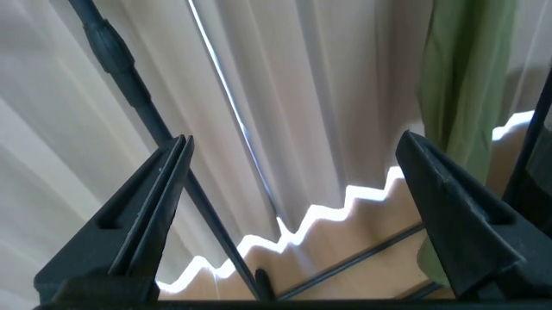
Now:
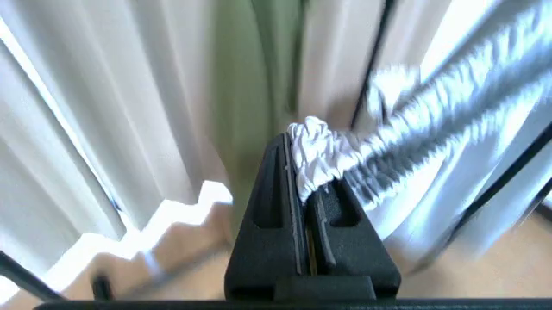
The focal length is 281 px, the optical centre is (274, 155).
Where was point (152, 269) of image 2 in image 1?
[306, 267]
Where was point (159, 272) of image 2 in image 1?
[314, 271]
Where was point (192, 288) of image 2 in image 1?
[350, 290]
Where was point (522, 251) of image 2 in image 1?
out of view
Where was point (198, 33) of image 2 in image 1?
[356, 18]
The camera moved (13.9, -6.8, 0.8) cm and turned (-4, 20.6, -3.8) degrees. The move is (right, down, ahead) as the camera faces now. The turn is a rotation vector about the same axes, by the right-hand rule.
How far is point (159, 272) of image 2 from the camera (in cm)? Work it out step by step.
In image 1: (314, 271)
Lens distortion: small
Corrected for the turn = (314, 271) rotated by (4, -20.6, 3.8) degrees = (205, 249)
Disparity in x = 205 - 159 = 46 px
Pixels from centre = 205 - 274 = -69 px
Depth = (focal length * move right - pixels from centre * move ahead) / disparity = (281 * 13.9 - (-69) * 0.8) / 46 = (3905.9 - (-55.2)) / 46 = 3961.1 / 46 = 86.1 cm
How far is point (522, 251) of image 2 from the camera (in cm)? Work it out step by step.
In image 1: out of view, so can't triangulate
Depth by eye: about 98.4 cm
